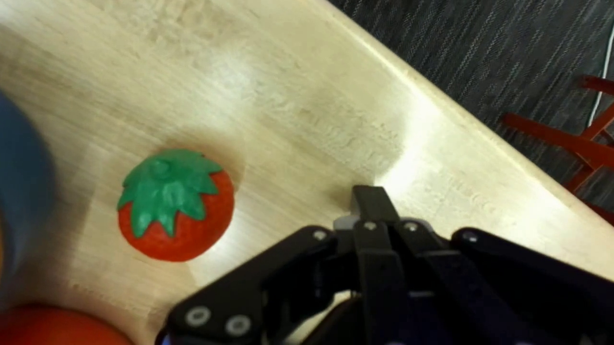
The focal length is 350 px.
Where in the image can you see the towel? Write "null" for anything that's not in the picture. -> null
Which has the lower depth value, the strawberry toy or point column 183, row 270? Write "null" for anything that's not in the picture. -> The strawberry toy.
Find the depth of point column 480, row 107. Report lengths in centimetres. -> 121.9 cm.
